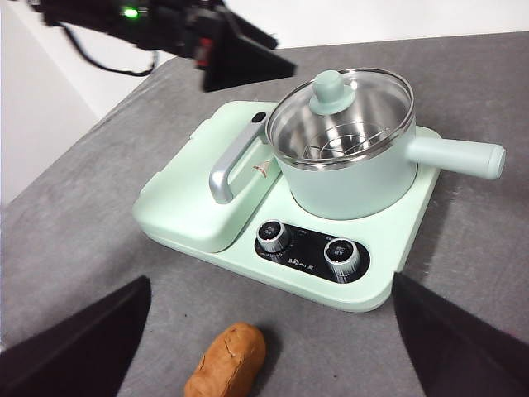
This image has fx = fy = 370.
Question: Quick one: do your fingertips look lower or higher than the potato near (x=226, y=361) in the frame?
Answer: In the frame, the fingertips appear higher than the potato near (x=226, y=361).

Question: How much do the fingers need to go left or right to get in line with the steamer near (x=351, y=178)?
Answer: Roughly 3.1 inches right for the steamer near (x=351, y=178).

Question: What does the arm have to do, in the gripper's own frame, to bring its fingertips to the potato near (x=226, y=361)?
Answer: It's 1.7 inches left, 7.9 inches down and 6.7 inches forward.

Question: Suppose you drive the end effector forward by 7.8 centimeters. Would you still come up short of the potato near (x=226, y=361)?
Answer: Yep

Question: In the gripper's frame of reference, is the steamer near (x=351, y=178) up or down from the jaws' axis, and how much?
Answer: Move 1.7 inches down.

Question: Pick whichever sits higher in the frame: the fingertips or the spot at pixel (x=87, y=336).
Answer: The fingertips are higher in the frame.

